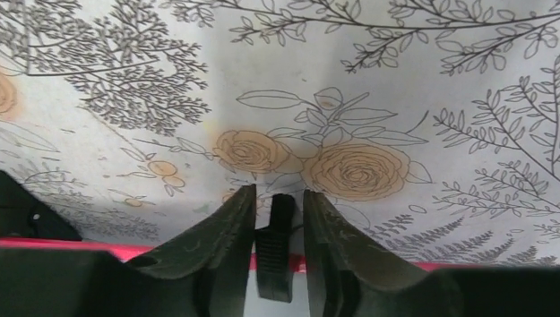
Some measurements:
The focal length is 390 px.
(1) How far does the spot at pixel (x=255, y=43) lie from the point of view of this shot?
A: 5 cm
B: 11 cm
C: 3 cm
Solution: B
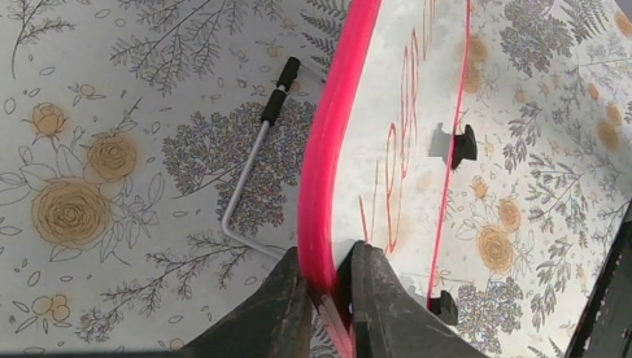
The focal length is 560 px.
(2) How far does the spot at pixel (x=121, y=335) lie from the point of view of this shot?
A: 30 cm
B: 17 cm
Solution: A
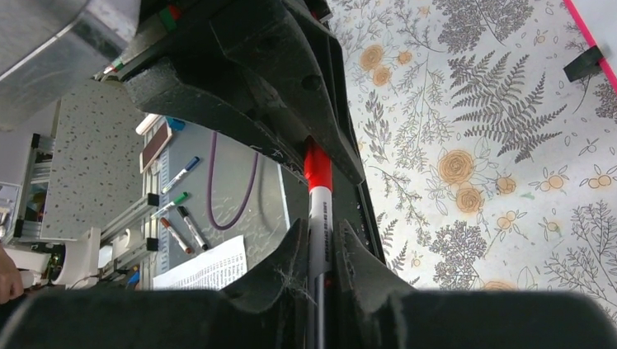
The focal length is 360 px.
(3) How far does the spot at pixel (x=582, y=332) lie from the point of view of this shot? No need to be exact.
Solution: 3 cm
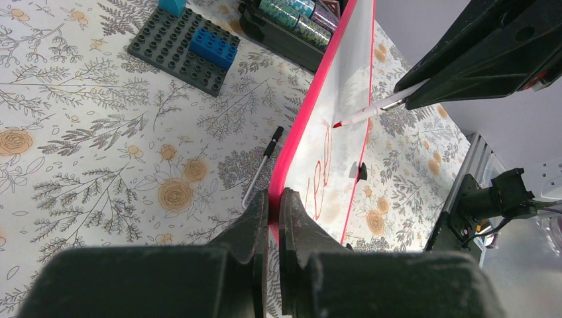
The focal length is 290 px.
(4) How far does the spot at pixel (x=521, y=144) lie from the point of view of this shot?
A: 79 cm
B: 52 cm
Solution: A
